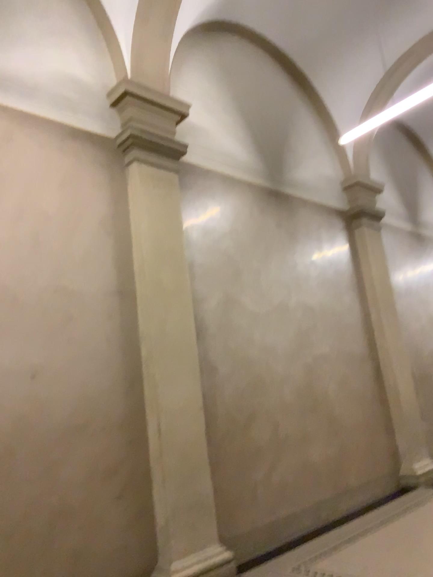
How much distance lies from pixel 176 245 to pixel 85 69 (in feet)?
6.86

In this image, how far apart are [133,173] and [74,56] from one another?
138 centimetres

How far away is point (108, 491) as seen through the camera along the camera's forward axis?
3.89 meters

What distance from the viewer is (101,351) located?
4.19m

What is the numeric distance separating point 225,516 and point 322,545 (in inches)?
37.6

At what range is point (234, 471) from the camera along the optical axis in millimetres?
4852

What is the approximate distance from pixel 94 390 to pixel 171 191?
83.0 inches

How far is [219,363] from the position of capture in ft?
16.4

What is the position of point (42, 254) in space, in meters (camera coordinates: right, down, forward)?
(-1.45, -0.23, 4.02)

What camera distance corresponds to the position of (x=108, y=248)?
4.52 metres

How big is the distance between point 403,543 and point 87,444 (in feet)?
9.50

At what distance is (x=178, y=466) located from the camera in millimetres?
4207

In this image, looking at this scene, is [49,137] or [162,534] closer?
[162,534]

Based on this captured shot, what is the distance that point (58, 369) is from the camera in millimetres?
3873

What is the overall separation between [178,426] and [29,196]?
7.84ft

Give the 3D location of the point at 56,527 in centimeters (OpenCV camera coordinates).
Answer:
(-118, 181, 355)

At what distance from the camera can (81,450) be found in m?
3.83

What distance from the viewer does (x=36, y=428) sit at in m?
3.63

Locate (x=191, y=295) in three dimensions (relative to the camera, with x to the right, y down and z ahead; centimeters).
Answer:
(-24, 13, 483)
